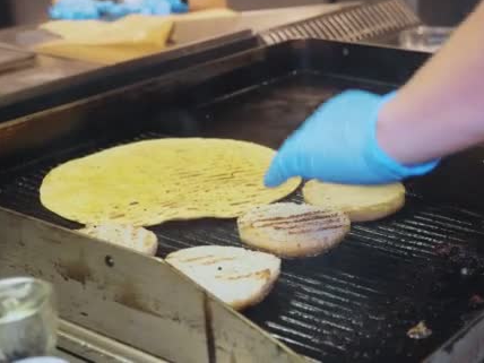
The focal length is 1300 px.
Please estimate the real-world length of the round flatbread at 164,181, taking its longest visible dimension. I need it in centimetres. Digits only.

27

